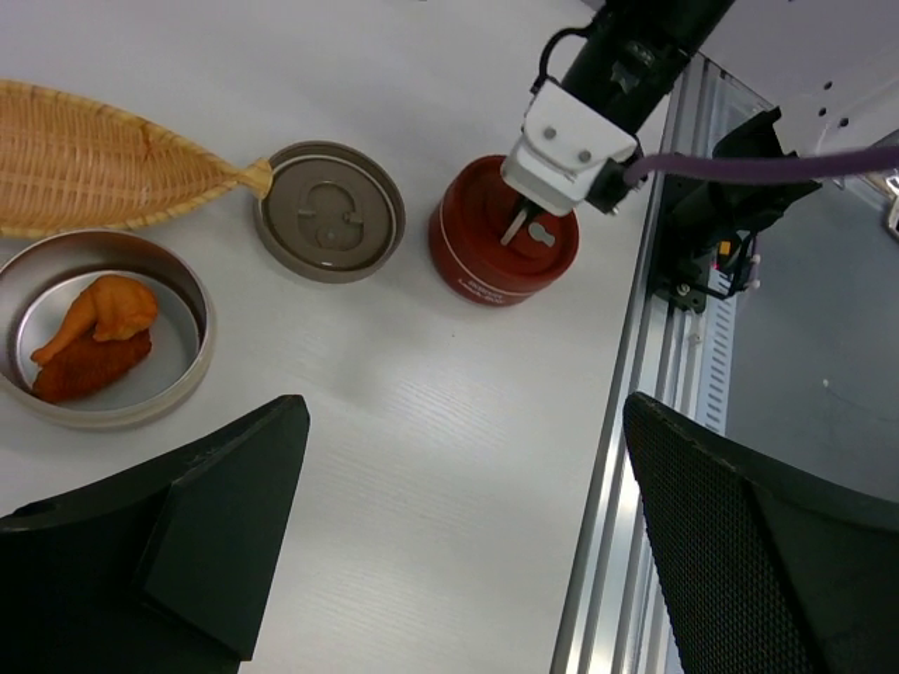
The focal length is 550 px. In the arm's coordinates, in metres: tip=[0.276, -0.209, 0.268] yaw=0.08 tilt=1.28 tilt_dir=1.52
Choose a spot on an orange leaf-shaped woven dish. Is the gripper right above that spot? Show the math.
Orange leaf-shaped woven dish: pixel (86, 164)
Spot straight below the gripper: (322, 498)
Gap right in the picture ≈ -0.179 m
Gap up in the picture ≈ 0.206 m
Picture right, in the arm's axes = (cos(yaw), sin(yaw)) = (cos(0.08), sin(0.08)) = (0.997, 0.080)
Picture up, in the arm's axes = (-sin(yaw), cos(yaw)) = (-0.080, 0.997)
Move = gap right · picture right + gap up · picture up = -0.179 · (0.997, 0.080) + 0.206 · (-0.080, 0.997) = (-0.195, 0.191) m
Goal = tip + move = (0.276, -0.209) + (-0.195, 0.191) = (0.081, -0.018) m
Length of the move = √((-0.195)² + 0.191²) = 0.273 m
Lined up (within 0.02 m)? 0.273 ≥ 0.02, so no
